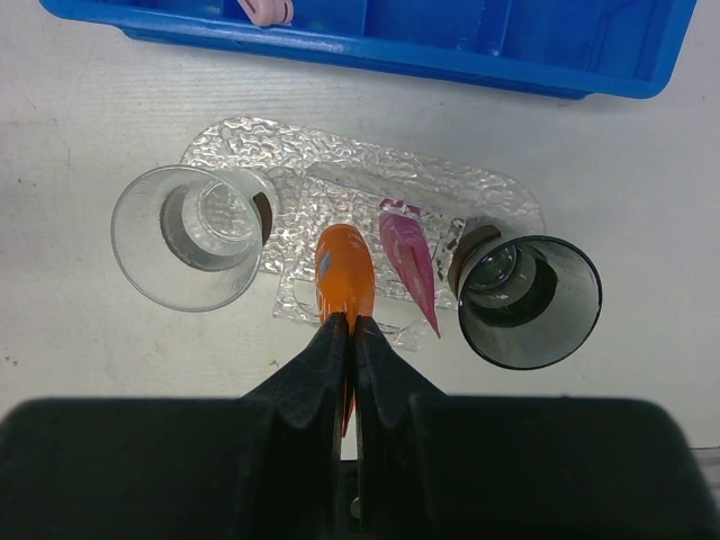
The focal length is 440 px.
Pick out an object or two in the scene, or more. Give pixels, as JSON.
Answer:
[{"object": "tray", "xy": [349, 186]}]

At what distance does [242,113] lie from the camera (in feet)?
1.074

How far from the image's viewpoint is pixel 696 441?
16.54 inches

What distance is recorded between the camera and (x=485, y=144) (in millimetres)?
336

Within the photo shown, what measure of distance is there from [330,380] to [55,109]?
1.155ft

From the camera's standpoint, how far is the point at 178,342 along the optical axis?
383 mm

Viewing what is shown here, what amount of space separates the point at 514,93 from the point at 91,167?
32.5 centimetres

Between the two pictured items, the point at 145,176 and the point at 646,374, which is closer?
the point at 145,176

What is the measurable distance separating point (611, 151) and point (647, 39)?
0.101m

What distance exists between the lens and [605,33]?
0.967 feet

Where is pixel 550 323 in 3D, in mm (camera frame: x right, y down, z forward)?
(124, 35, 284)

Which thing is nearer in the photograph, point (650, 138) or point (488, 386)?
point (650, 138)

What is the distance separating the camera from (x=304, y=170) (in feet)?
1.116

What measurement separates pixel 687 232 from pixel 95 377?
0.522m

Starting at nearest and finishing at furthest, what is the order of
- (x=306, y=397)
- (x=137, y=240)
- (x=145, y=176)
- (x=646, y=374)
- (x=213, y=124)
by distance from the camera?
(x=306, y=397) → (x=145, y=176) → (x=137, y=240) → (x=213, y=124) → (x=646, y=374)

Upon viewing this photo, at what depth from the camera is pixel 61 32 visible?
1.018 feet

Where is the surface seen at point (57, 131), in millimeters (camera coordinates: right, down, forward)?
(-226, -104, 330)

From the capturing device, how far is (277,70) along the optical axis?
1.046 feet
